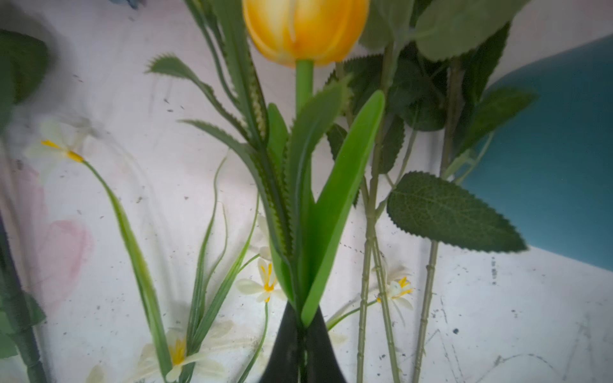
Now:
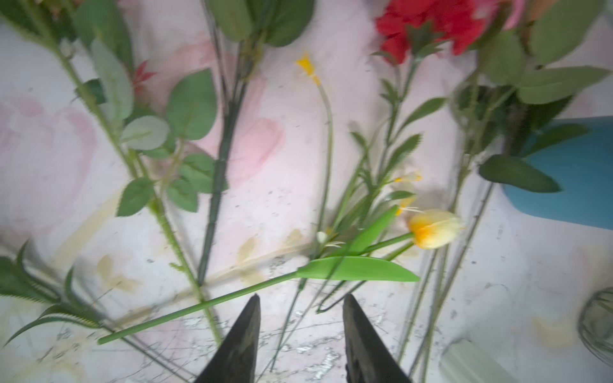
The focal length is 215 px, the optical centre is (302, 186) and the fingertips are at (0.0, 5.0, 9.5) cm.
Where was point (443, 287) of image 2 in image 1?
[407, 377]
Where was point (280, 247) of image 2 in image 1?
[136, 370]
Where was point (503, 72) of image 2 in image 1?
[378, 25]
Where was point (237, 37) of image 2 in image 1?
out of view
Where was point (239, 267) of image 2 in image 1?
out of view
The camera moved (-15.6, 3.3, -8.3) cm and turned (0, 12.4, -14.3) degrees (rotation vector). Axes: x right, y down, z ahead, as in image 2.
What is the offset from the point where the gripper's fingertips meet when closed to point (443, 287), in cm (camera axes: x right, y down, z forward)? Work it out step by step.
In image 1: (407, 377)
Lens distortion: small
Corrected for the turn = (407, 377) rotated by (0, -12.4, 14.3) degrees = (308, 380)
Shift in x = 308 - 443 = -135 px
Pixels from centre = 308 - 302 = 6 px
Depth = (focal length * move right - pixels from centre * move ahead) / shift = (215 * (-15.6) - 6 * (-8.3)) / (-135) = (-3354 - (-49.8)) / (-135) = -3304.2 / (-135) = 24.5 cm
Right of the camera: about 16.2 cm
Down from the camera: about 10.7 cm
From the fingertips = (right, down, depth) - fingertips = (16.2, 10.7, 24.5) - (0.0, 5.0, 9.5) = (16.2, 5.7, 15.0) cm
Between the fingers? no
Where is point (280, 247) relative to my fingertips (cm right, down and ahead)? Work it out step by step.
In image 1: (136, 370)
Lens distortion: small
Corrected for the turn = (136, 370) rotated by (0, -12.4, 14.3) degrees = (-12, 353)
Shift in x = -12 - 280 = -292 px
Pixels from centre = -12 - 302 = -314 px
Depth = (focal length * move right - pixels from centre * move ahead) / shift = (215 * (-15.6) - (-314) * (-8.3)) / (-292) = (-3354 - 2606.2) / (-292) = -5960.2 / (-292) = 20.4 cm
Right of the camera: about -2.0 cm
Down from the camera: about 5.4 cm
From the fingertips = (right, down, depth) - fingertips = (-2.0, 5.4, 20.4) - (0.0, 5.0, 9.5) = (-2.0, 0.4, 10.9) cm
Between the fingers? no
